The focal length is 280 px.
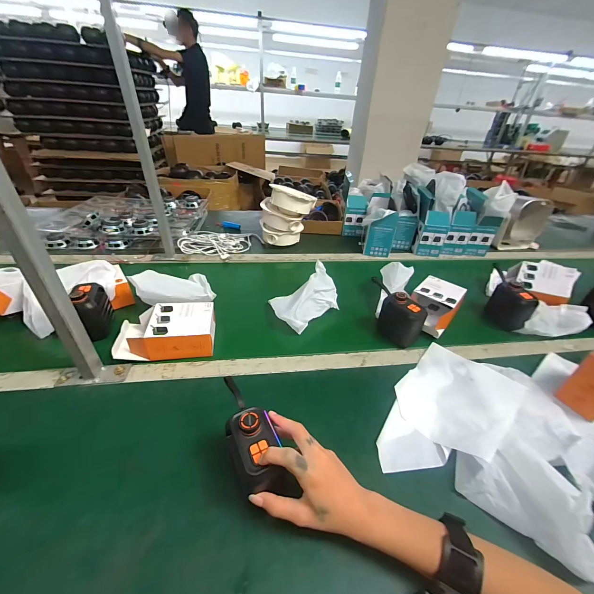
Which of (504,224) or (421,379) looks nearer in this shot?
(421,379)

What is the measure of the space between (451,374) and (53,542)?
0.611 meters

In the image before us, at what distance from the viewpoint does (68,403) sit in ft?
1.471

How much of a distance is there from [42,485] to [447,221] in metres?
1.089

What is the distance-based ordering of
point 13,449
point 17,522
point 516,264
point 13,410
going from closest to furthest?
point 17,522
point 13,449
point 13,410
point 516,264

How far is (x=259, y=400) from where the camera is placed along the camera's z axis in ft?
1.504

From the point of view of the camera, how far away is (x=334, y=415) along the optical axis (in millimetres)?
445

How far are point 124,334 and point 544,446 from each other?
75.1 centimetres

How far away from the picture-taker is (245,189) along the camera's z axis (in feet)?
7.695

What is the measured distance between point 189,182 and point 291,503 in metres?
1.996

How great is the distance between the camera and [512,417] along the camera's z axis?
433mm

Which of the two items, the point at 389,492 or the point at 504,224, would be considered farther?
the point at 504,224

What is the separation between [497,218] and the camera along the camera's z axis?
902 mm

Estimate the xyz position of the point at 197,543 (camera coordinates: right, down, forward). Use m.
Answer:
(-0.111, 0.278, 0.316)

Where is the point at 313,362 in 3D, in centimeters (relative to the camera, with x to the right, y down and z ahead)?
(3.4, 13.0, 54.8)

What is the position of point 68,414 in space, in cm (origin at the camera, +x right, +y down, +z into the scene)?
(-34.6, 17.9, 43.4)

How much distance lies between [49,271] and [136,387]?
0.222 meters

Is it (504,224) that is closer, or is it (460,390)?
(460,390)

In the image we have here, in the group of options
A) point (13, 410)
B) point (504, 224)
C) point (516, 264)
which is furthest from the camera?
point (504, 224)

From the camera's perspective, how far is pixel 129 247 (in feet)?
3.027

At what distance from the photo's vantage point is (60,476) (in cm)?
36.8

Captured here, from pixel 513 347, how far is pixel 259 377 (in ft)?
1.814

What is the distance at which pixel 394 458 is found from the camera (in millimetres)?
398
